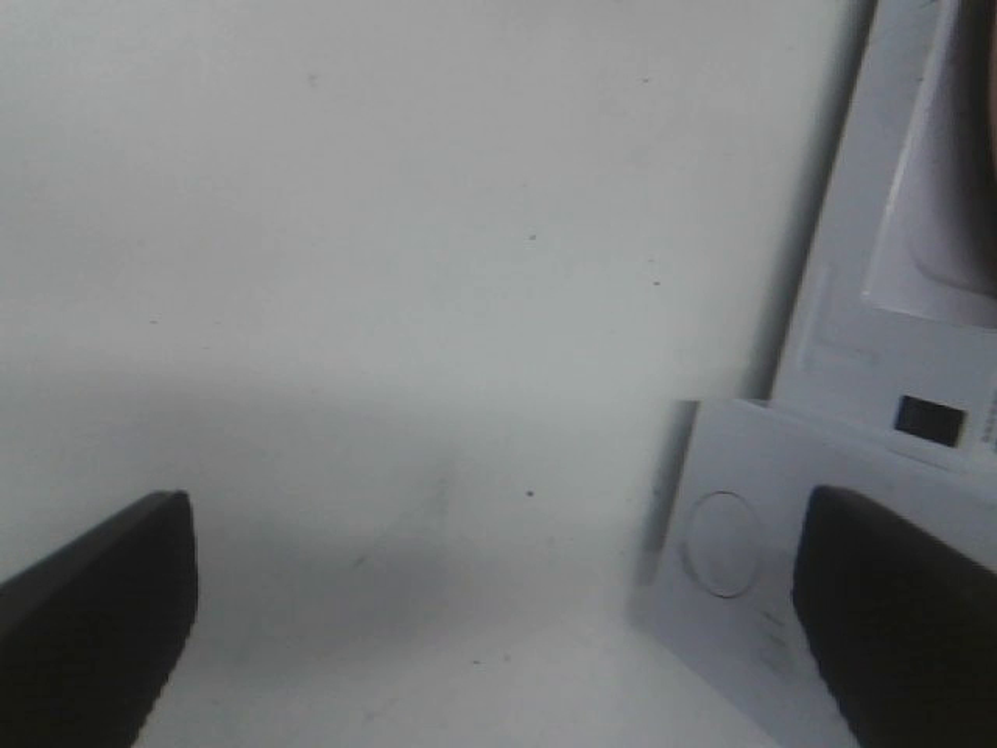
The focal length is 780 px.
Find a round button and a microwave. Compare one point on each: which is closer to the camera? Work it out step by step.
Round button: at (722, 546), depth ≈ 27.5 cm
Microwave: at (826, 585), depth ≈ 11.3 cm
Compare the depths: 11.3 < 27.5
Answer: microwave
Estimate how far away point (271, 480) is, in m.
0.246
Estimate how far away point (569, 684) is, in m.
0.312
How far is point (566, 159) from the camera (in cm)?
27.1
